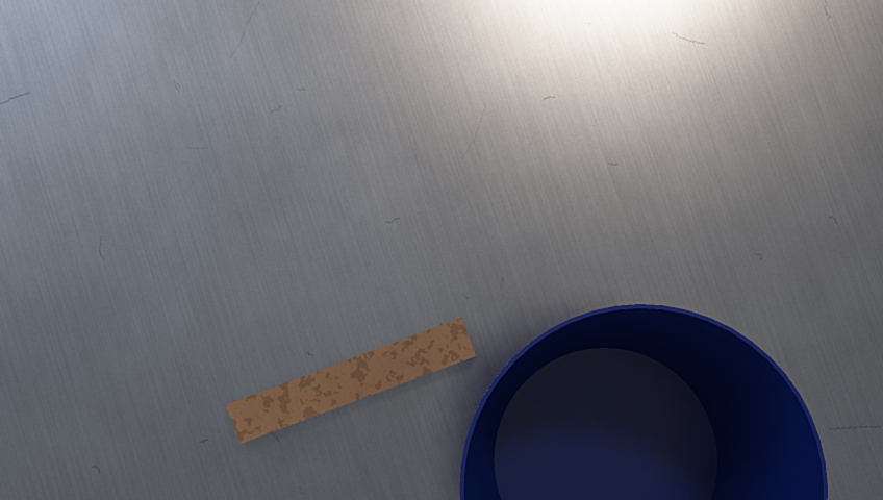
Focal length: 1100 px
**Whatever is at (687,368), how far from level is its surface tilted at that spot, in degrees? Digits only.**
76

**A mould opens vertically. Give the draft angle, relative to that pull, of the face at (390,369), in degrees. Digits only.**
90

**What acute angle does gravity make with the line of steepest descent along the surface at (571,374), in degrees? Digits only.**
90

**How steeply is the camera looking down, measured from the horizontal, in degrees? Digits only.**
86

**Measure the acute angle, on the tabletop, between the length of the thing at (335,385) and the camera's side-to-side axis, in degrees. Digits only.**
20

